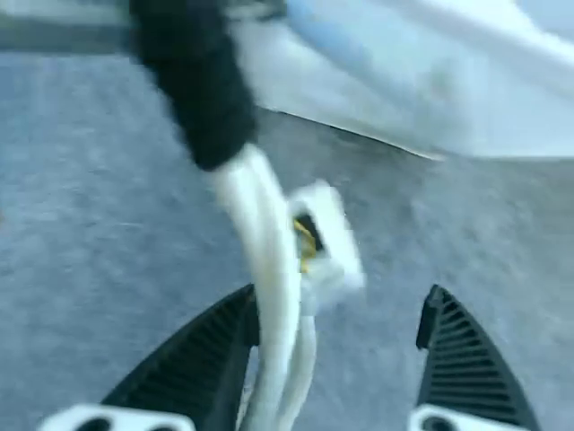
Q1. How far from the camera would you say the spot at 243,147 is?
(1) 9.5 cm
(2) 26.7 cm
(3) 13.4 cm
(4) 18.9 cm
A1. (1)

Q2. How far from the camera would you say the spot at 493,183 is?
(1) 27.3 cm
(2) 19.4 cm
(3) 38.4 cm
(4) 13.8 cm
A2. (1)

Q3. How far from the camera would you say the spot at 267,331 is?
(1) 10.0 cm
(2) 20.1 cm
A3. (1)

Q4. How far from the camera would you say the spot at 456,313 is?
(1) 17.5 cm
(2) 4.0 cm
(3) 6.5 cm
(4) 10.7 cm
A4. (4)

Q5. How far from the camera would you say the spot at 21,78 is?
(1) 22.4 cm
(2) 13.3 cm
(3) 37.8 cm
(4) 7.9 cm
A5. (1)

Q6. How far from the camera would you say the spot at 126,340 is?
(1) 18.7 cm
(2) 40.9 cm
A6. (1)

